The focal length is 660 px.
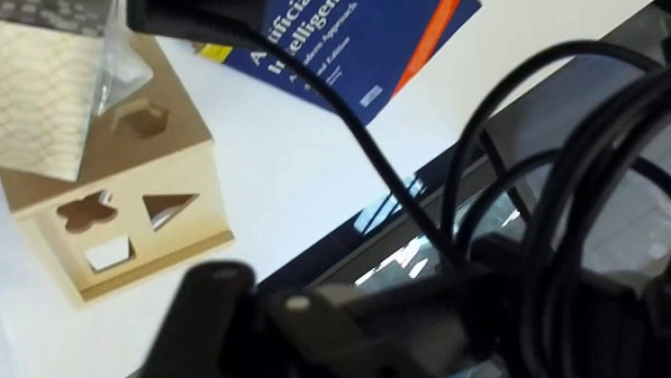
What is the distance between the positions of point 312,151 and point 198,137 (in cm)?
32.4

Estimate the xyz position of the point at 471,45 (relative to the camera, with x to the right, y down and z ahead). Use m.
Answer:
(0.168, -0.177, 0.808)

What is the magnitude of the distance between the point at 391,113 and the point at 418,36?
16.5 centimetres

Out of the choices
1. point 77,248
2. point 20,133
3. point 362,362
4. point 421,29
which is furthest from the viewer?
point 421,29

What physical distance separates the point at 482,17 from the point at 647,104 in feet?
2.249

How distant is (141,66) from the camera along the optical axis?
0.428 meters

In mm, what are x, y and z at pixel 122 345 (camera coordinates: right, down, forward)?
(-293, 217, 924)

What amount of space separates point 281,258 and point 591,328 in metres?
0.861

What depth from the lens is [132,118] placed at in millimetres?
494

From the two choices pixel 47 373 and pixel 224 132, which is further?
pixel 47 373

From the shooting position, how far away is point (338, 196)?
0.914 m

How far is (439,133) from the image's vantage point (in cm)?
92.9

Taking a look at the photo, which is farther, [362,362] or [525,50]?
[525,50]

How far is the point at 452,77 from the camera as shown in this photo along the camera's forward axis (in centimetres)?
84.1

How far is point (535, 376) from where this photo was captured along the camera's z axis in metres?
0.138

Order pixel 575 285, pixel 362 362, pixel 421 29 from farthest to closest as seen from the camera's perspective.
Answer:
pixel 421 29 → pixel 575 285 → pixel 362 362

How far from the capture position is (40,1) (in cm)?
36.5

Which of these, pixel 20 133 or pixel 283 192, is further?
pixel 283 192

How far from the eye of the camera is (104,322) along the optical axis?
85.5 centimetres

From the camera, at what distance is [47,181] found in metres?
0.449

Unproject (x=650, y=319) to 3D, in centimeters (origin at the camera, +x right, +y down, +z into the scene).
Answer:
(5.4, 2.2, 11.2)

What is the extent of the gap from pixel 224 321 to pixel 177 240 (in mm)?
472
